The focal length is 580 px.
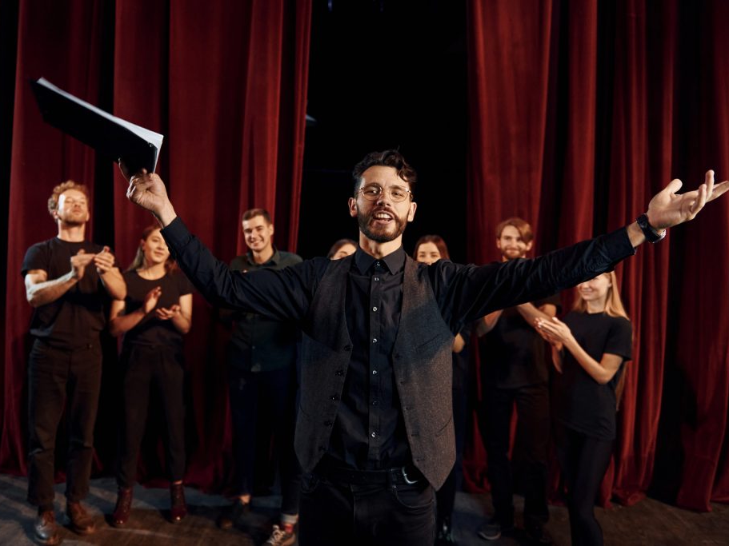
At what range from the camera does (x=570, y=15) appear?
3.45m

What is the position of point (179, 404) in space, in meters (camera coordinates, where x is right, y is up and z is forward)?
(-0.97, -0.69, 3.06)

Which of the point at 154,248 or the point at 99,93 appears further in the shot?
the point at 99,93

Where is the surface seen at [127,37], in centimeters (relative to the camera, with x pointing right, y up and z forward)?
(-141, 141, 347)

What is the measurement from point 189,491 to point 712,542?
9.26 feet

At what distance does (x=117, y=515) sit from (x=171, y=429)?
19.0 inches

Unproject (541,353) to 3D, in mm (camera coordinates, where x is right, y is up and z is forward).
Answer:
(916, -419, 3027)

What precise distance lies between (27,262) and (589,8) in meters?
3.34

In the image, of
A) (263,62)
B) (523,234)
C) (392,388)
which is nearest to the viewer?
(392,388)

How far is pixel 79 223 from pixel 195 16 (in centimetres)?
148

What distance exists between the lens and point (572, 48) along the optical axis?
3.44 metres

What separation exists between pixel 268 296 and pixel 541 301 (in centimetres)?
194

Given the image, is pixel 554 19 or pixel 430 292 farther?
pixel 554 19

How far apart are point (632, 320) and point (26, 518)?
137 inches

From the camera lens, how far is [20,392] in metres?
3.52

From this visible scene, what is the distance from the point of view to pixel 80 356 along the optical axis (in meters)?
2.86

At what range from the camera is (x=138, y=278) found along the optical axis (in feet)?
10.00

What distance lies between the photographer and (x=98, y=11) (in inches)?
140

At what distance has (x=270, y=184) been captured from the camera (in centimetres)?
345

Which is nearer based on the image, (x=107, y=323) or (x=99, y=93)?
(x=107, y=323)

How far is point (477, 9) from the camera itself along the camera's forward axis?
3.44 m

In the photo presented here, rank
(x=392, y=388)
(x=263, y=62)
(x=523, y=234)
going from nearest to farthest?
(x=392, y=388), (x=523, y=234), (x=263, y=62)

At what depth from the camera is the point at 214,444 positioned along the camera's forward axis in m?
3.50
